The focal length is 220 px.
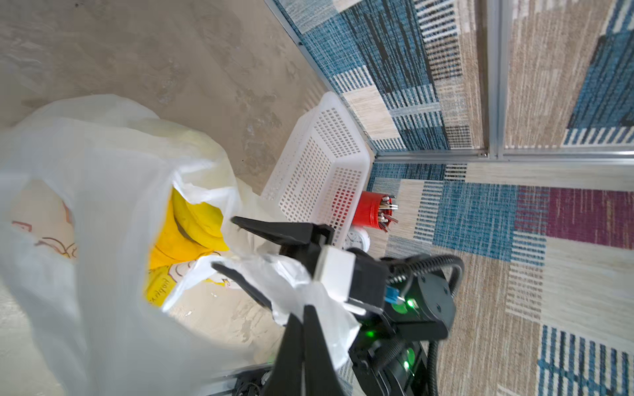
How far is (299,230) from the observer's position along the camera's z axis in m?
0.215

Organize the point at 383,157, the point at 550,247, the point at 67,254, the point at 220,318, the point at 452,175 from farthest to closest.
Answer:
1. the point at 383,157
2. the point at 452,175
3. the point at 550,247
4. the point at 220,318
5. the point at 67,254

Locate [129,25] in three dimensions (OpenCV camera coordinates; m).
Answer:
(-0.253, -0.224, 0.315)

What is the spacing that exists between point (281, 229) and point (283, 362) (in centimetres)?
15.0

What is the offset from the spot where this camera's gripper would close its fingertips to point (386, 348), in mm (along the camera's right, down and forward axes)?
(86, 108, 144)

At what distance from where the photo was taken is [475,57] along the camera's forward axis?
0.472m

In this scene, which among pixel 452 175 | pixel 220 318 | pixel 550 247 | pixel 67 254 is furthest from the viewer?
pixel 452 175

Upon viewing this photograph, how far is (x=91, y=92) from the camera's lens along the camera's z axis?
0.960ft

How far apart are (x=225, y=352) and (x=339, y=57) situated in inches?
28.16

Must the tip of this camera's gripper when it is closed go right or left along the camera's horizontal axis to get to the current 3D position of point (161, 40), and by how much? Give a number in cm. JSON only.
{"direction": "left", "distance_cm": 22.5}

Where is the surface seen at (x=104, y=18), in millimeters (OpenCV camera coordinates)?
(-271, -219, 296)

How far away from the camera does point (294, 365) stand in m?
0.064

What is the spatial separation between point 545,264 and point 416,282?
613 mm

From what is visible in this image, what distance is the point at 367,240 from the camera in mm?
708

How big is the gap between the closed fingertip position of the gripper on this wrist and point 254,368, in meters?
0.565

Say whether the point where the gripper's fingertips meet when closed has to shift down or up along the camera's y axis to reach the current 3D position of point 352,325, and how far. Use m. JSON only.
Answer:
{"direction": "down", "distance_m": 0.020}

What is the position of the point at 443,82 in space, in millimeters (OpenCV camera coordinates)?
(346, -258, 555)

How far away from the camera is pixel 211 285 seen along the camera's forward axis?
1.419 ft

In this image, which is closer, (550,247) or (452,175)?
(550,247)

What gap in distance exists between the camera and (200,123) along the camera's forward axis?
396 mm

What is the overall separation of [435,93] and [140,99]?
0.658 meters

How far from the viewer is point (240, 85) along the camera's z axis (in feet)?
1.464

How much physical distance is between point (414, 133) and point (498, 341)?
1.937ft

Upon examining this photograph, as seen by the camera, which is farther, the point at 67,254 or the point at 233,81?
the point at 233,81

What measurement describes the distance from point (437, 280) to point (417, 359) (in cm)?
10.7

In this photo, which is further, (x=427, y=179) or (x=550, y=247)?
(x=427, y=179)

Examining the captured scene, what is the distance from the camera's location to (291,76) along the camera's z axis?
542 millimetres
